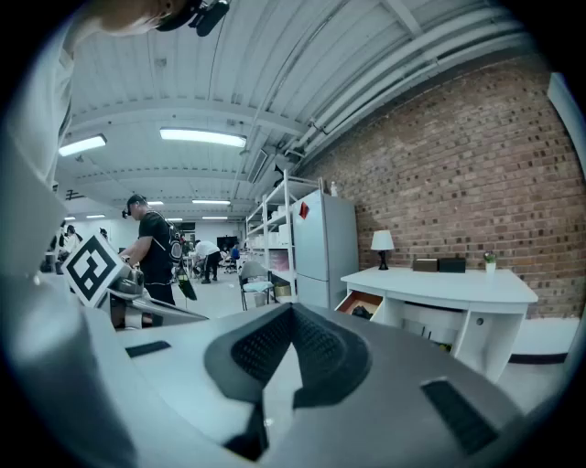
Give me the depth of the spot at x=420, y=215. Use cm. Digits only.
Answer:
96.5
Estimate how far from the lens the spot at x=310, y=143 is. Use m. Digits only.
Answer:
1.860
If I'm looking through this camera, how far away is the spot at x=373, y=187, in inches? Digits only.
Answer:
54.1
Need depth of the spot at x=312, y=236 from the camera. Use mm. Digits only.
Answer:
1337
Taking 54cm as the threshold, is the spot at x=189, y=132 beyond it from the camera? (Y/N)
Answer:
Y
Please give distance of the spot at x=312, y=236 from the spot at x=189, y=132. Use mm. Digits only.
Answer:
2053
